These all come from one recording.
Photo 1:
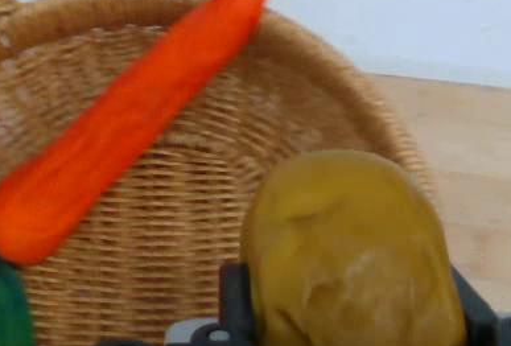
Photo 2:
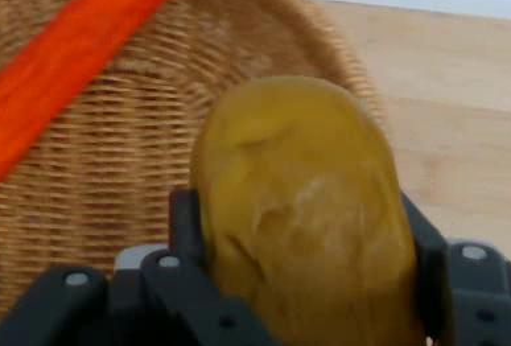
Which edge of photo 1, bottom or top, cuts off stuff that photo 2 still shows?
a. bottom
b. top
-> a
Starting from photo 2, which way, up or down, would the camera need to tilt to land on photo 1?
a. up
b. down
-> a
